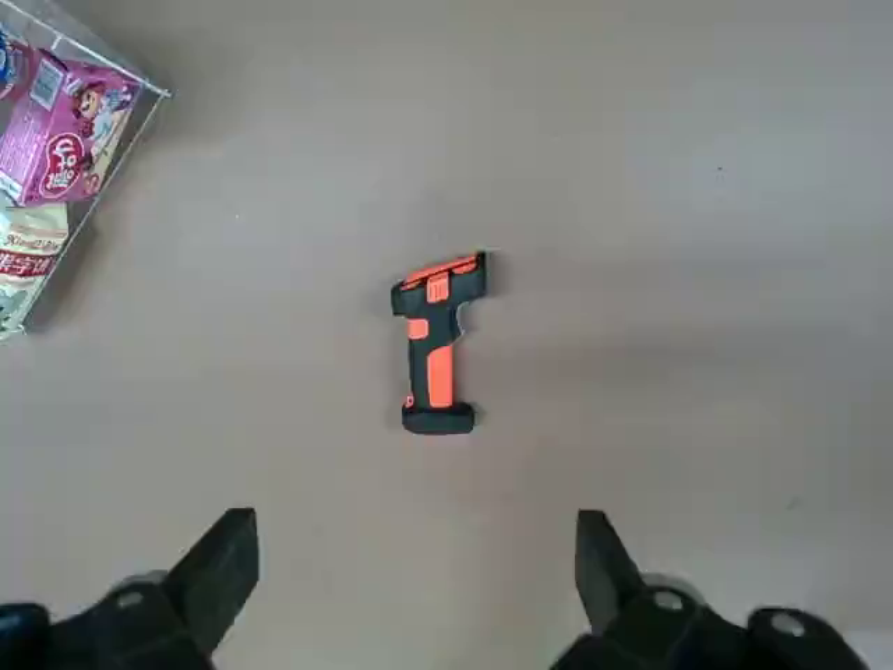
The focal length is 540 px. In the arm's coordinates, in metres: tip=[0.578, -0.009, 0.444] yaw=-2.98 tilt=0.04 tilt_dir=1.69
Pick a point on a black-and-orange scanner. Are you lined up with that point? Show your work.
Black-and-orange scanner: pixel (440, 341)
Where the gripper would land: (448, 327)
Error right in the image ≈ -0.008 m
Error up in the image ≈ -0.014 m
Image right, in the arm's axes = (cos(yaw), sin(yaw)) = (cos(-2.98), sin(-2.98)) = (-0.987, -0.161)
Image up, in the arm's axes = (-sin(yaw), cos(yaw)) = (0.161, -0.987)
Move = error right × image right + error up × image up = -0.008 × (-0.987, -0.161) + (-0.014) × (0.161, -0.987) = (0.006, 0.015) m
Goal = tip + move = (0.578, -0.009) + (0.006, 0.015) = (0.584, 0.006) m
Length of the move = √(0.006² + 0.015²) = 0.016 m
Lined up (within 0.02 m)? 0.016 < 0.02, so yes
